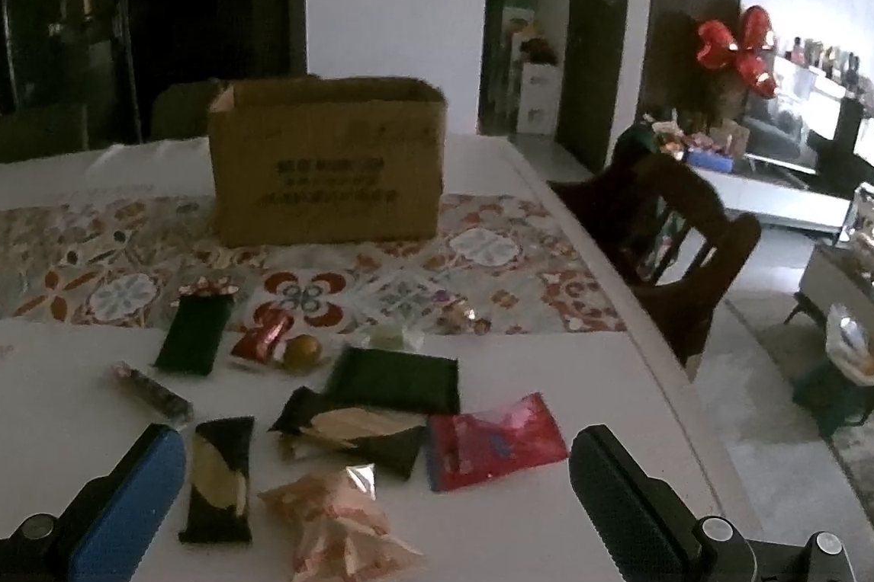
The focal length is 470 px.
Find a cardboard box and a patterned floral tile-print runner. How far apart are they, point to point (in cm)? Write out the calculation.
Cardboard box: at (313, 160), depth ≈ 43.4 cm
Patterned floral tile-print runner: at (75, 263), depth ≈ 46.0 cm
Offset in the image plane ≈ 30.1 cm
Depth offset = 46.0 − 43.4 = 2.6 cm
Straight-line distance = √(offset in the image plane² + depth offset²) = √(30.1² + 2.6²) = 30.2 cm
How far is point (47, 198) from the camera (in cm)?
63.4
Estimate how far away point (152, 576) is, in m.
0.20
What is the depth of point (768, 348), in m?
1.41
